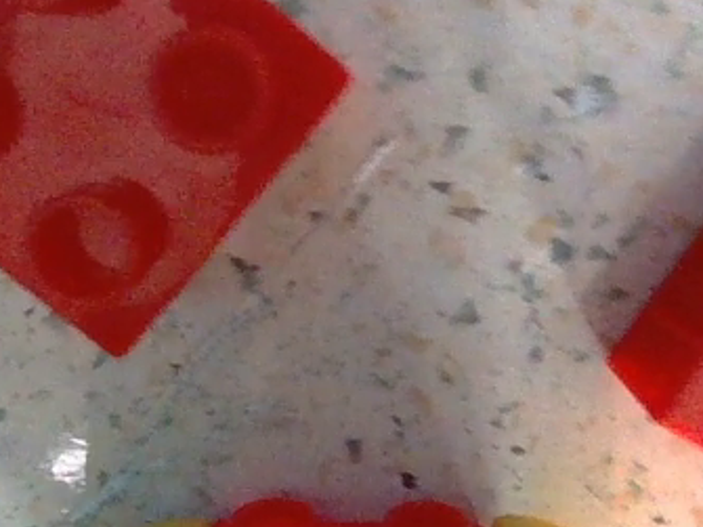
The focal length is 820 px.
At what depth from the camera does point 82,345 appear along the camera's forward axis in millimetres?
89

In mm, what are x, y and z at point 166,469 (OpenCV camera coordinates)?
(-21, 23, 92)

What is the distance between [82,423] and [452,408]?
4.1 cm

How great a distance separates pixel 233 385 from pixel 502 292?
31 mm

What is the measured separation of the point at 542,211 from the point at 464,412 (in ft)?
0.078

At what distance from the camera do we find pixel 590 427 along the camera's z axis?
0.298 ft

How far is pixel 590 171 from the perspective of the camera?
3.33 inches

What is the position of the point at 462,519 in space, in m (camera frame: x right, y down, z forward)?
(0.012, 0.027, 0.086)

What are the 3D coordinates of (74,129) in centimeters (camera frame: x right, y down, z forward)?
(-2.2, -1.1, 6.4)

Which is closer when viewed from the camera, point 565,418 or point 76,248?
point 76,248

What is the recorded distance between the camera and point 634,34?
0.082 m

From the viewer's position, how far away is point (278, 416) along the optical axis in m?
0.091

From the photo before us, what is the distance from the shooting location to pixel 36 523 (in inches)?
3.69

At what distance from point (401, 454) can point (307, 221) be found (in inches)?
1.12

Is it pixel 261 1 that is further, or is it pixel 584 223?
pixel 584 223

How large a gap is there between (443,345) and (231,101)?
0.039 metres

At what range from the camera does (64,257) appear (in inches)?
2.63

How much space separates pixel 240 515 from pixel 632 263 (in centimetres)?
5.0

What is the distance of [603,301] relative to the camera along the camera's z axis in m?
0.088

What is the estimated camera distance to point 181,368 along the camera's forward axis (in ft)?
0.293

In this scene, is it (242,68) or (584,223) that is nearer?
(242,68)
